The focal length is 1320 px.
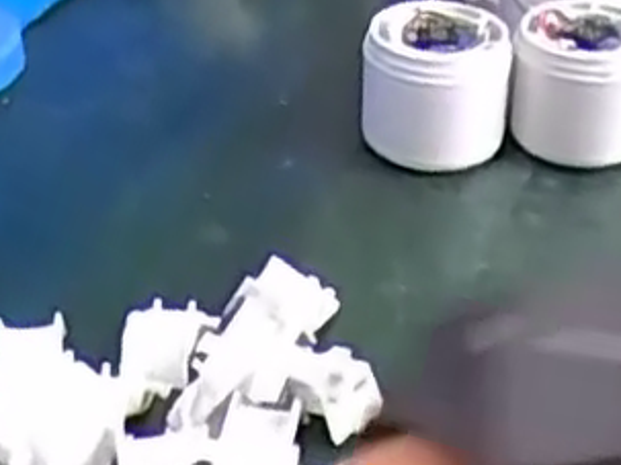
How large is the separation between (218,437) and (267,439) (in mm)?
14

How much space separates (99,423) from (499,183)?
0.202 meters

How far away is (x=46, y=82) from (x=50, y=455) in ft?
0.778

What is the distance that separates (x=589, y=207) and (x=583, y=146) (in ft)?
0.092

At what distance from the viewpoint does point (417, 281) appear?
18.13 inches

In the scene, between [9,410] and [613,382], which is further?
[9,410]

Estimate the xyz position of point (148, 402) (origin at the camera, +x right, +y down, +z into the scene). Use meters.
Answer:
(-0.048, 0.051, 0.408)

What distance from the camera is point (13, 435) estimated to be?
38.4 centimetres

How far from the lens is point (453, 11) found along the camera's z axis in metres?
0.532

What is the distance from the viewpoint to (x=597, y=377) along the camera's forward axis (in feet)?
0.716

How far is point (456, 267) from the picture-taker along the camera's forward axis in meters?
0.470

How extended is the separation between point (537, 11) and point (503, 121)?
5.6 centimetres

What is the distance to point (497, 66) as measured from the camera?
0.502m

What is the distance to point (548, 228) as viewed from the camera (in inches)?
19.52

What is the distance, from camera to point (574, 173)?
0.524 meters

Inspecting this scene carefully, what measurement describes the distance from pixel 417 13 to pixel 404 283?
0.411 feet

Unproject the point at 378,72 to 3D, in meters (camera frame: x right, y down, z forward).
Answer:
(0.026, -0.062, 0.508)

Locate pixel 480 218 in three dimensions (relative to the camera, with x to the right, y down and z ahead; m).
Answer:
(0.064, -0.005, 0.494)

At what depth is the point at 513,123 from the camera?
52.5cm
